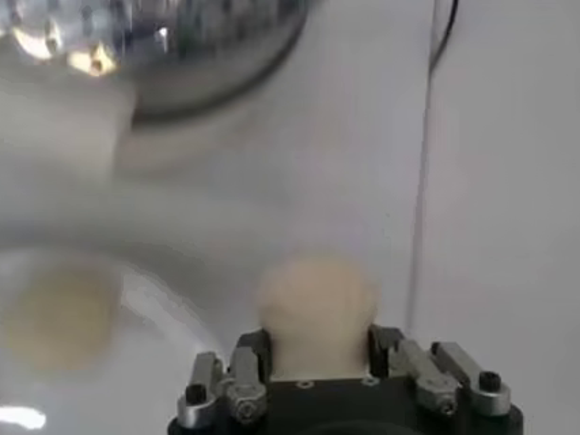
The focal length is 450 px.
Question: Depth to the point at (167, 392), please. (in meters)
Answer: 0.401

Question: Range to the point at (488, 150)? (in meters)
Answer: 0.594

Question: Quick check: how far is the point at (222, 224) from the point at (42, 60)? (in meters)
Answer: 0.248

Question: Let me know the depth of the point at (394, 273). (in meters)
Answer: 0.515

